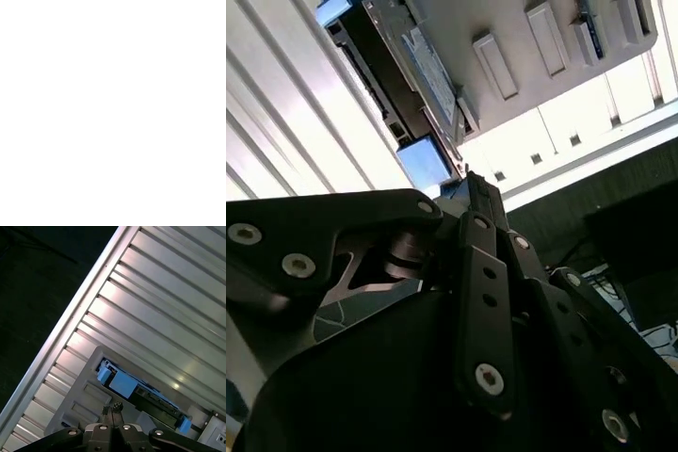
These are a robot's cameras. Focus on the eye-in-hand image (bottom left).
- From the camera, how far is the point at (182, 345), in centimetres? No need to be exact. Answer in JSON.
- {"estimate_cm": 38}
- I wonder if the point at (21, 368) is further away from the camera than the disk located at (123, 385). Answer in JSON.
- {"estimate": true}
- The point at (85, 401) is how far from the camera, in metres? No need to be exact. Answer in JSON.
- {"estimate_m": 0.35}
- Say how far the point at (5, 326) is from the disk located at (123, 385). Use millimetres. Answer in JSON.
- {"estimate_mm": 1148}
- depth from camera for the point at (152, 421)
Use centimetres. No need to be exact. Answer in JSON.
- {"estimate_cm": 32}
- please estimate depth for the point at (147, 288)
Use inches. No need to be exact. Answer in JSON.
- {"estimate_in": 15}
